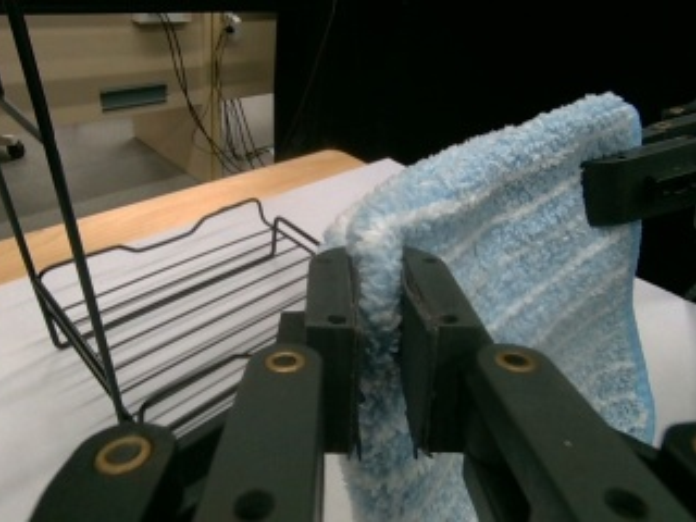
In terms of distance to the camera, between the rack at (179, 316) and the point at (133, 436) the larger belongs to the rack at (179, 316).
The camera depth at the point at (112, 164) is 179.7 cm.
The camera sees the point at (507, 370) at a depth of 6.7 cm.
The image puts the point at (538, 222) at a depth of 15.6 cm.
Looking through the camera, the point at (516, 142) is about 15.0 cm away.
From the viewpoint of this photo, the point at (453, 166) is 13.4 cm away.
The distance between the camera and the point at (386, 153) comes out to 138.3 cm.
